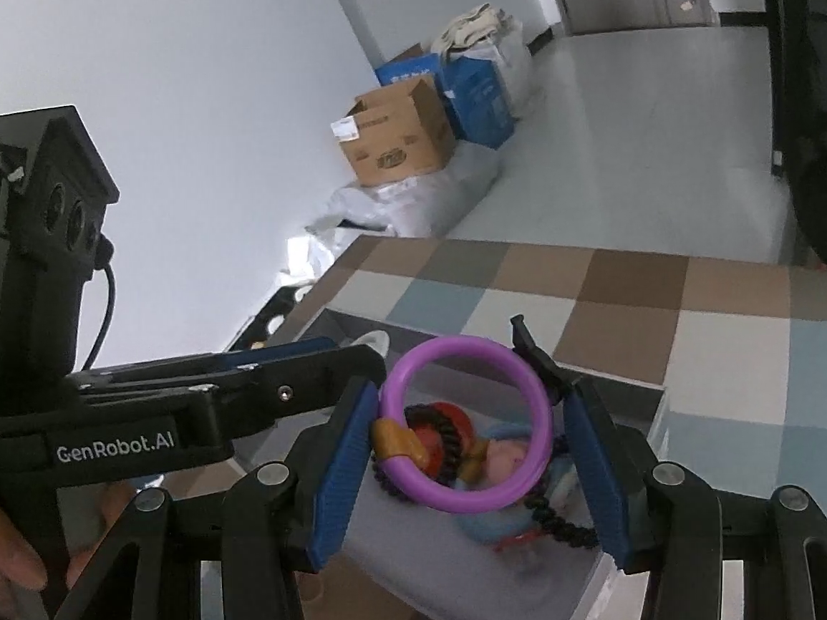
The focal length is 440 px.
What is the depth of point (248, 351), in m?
0.17
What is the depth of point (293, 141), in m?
1.08
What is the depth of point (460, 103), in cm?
121.8
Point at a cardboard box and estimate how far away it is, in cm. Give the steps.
Pixel: (395, 135)
Edges: (345, 153), (446, 115)
Span in the image = sqrt((446 - 345)^2 + (153 - 115)^2) = 108 px
Physical span ≈ 28.9 cm
Distance = focal length * physical span / span in the image = 440 * 28.9 / 108 = 117.7 cm
